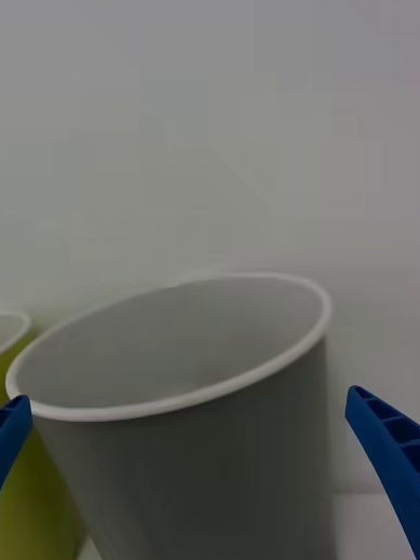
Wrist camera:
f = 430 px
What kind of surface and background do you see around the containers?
A white surface and a plain pale wall
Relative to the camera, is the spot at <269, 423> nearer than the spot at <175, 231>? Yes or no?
yes
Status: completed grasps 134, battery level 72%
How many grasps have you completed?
I have completed 134 grasps.
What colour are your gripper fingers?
Blue
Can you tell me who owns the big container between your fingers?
I can't tell who owns it just from looking at it.
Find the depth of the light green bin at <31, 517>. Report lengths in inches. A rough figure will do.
13
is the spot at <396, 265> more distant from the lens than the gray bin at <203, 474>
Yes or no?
yes
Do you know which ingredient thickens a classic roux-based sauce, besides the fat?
Flour
